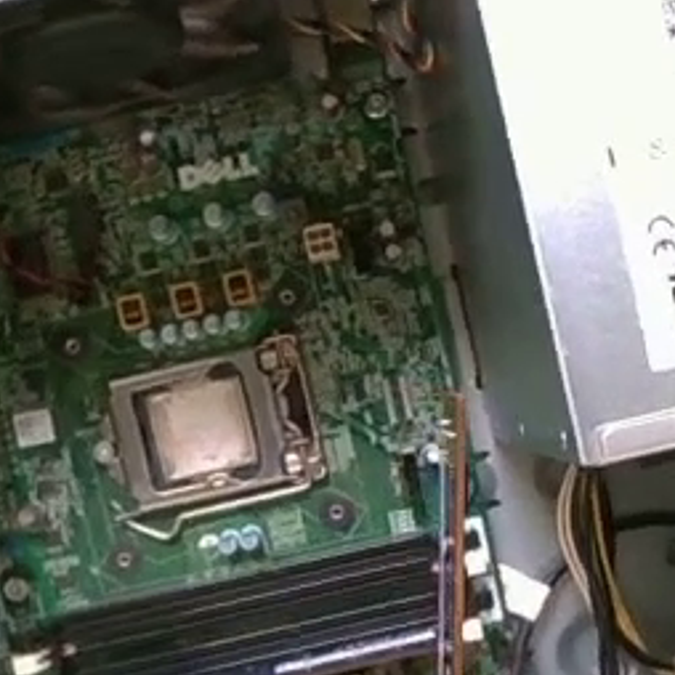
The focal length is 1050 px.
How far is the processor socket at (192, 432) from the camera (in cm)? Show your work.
Real span ≈ 6.6 cm
Opposite edges: (121, 449), (310, 406)
Apparent span = √((310 − 121)² + (449 − 406)²) = 194 px
Distance from the camera = focal length × real span ÷ apparent span = 1050 × 6.6 ÷ 194 = 35.7 cm
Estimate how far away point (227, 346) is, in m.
0.357
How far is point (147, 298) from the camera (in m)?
0.357
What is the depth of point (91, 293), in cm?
35.7
